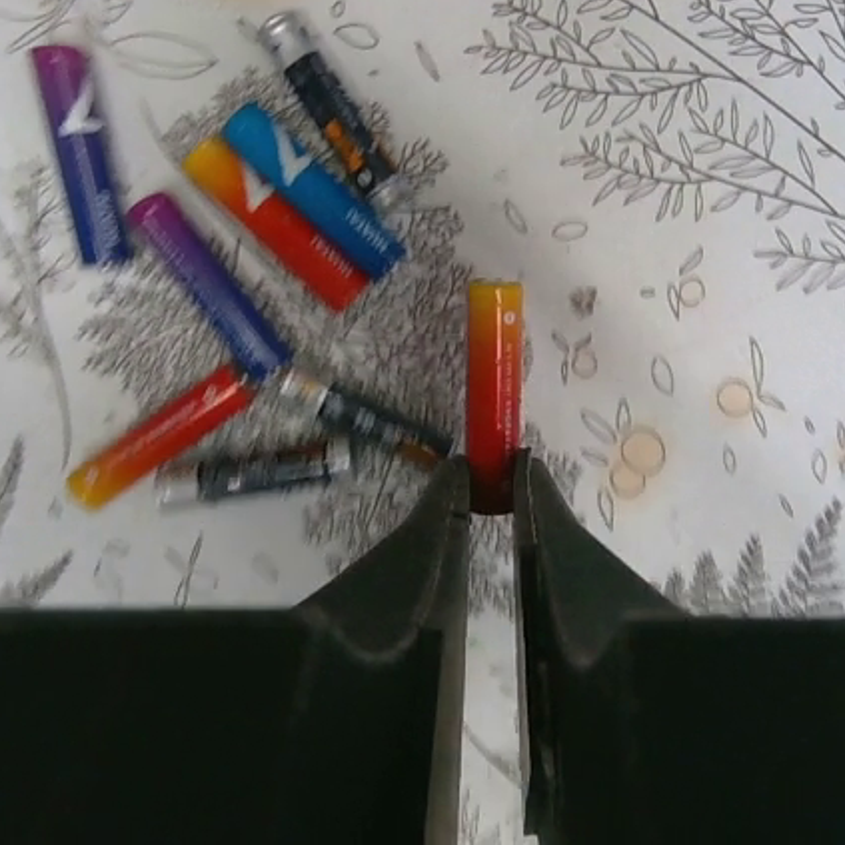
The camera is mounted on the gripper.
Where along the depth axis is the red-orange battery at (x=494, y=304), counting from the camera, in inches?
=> Close to 5.4 inches.
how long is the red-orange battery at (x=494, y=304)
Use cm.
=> 4.2 centimeters or so.
